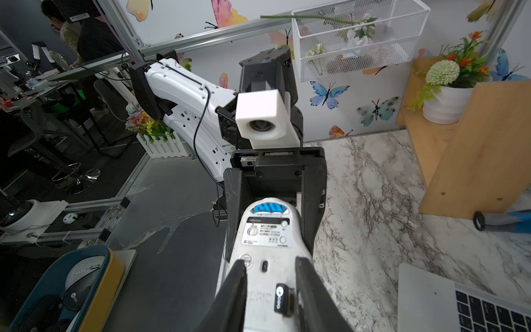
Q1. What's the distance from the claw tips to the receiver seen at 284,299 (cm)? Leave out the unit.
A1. 3.0

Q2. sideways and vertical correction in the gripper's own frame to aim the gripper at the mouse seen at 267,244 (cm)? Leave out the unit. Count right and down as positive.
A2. -0.1, 2.5

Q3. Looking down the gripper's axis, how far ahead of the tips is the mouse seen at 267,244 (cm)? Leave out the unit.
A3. 3.8

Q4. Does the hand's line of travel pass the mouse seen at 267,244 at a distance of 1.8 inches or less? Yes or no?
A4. Yes.

